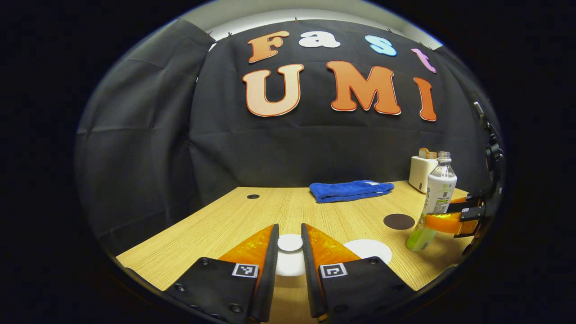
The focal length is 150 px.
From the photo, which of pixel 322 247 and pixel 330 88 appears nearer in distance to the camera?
pixel 322 247

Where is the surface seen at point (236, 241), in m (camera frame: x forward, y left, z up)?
(0.284, 0.126, -0.208)

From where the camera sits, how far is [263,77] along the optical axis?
1.981 feet

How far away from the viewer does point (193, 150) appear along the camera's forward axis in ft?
2.106

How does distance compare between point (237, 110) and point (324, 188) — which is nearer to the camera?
point (324, 188)

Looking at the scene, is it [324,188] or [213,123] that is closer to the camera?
[324,188]

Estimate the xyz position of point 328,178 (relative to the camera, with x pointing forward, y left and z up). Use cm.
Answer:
(69.9, -20.1, -7.5)

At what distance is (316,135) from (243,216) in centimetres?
49.9

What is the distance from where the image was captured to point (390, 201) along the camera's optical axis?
1.452ft

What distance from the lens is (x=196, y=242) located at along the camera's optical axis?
0.809ft

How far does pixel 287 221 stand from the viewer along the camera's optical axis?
1.325 feet

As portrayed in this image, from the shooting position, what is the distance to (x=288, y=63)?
570 mm

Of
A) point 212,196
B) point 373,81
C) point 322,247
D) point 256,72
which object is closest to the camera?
point 322,247

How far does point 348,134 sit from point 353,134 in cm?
2.5

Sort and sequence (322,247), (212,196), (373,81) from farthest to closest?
(212,196), (373,81), (322,247)

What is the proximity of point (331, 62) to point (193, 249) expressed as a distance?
3.170 feet

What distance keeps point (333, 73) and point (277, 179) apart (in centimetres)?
69.2

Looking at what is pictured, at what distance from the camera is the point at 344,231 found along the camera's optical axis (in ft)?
1.038

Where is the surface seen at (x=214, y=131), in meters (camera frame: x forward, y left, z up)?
(0.671, 0.390, 0.207)

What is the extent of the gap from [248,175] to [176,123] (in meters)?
0.501

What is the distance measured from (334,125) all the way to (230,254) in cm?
66.7

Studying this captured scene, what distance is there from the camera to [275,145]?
697 millimetres

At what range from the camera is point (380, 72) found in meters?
0.479
